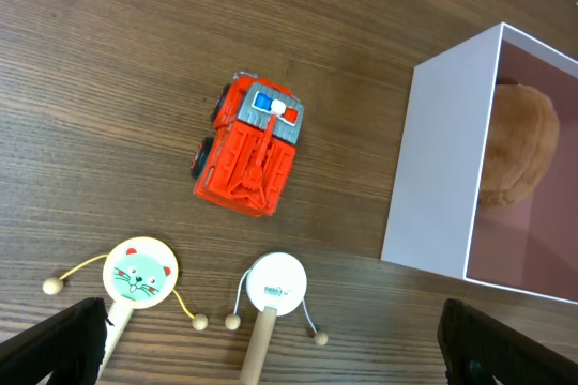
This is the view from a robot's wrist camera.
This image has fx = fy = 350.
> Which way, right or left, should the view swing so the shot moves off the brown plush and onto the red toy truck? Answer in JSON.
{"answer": "left"}
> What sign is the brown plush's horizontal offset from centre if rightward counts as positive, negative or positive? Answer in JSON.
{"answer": "positive"}
